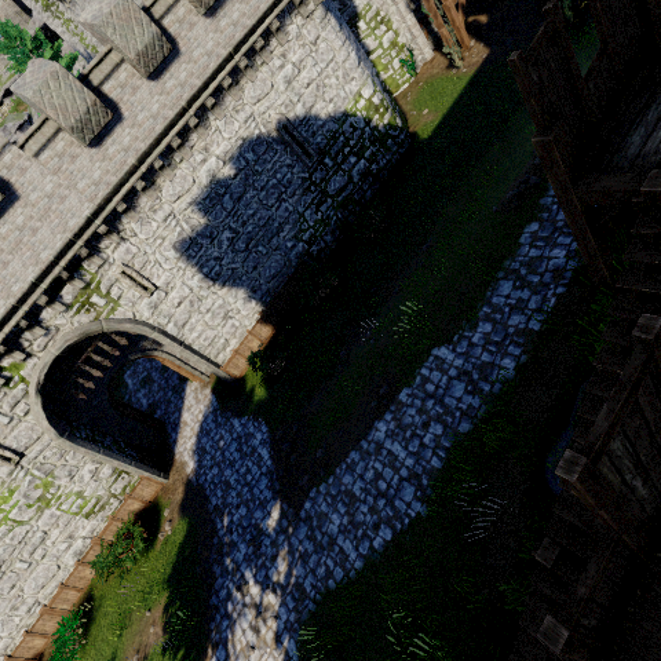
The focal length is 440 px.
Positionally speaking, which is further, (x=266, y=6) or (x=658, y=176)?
(x=266, y=6)

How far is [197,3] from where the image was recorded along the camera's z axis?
48.5 feet

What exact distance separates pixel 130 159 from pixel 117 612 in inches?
632

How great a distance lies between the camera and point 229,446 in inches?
692

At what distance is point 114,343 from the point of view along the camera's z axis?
1920 cm

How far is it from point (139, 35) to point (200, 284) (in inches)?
330

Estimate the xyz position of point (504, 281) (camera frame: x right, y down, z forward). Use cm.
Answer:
(445, -124, 1098)

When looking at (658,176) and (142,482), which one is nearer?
(658,176)

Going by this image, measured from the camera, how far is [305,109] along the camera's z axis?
18.5 metres

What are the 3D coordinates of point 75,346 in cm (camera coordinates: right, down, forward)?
(-933, 58, 1668)

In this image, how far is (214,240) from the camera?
1785cm

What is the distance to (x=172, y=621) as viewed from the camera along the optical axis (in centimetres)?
1437

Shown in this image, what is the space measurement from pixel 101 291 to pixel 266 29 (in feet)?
38.2

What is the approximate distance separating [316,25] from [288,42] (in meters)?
1.52

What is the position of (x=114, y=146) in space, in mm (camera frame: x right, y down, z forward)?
(-7056, -6056, 14875)

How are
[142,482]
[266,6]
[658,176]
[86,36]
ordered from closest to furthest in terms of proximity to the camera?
[658,176] → [266,6] → [142,482] → [86,36]

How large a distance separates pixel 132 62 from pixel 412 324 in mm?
12060

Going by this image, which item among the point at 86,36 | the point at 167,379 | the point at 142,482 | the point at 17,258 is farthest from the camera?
the point at 86,36

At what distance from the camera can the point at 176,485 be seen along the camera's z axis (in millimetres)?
18449

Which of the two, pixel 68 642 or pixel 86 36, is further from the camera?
pixel 86 36

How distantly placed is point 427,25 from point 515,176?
1817 centimetres

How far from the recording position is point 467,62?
22672 mm

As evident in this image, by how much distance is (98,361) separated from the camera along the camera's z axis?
62.4 ft
